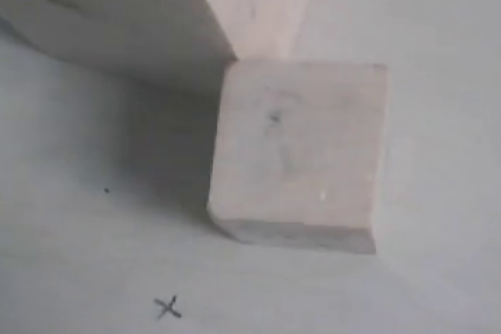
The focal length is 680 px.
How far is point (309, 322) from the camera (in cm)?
19.7
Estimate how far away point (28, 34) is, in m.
0.21
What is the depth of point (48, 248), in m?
0.22
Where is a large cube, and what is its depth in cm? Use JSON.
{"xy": [167, 20], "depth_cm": 15.9}
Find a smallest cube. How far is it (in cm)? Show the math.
Location: (299, 148)
Edge pixels: (216, 146), (383, 160)
Size in the image = √((383 − 216)² + (160 − 146)²) = 168 px
Actual size ≈ 4.0 cm
Depth = focal length × actual size / size in the image = 680 × 4.0 / 168 = 16.2 cm
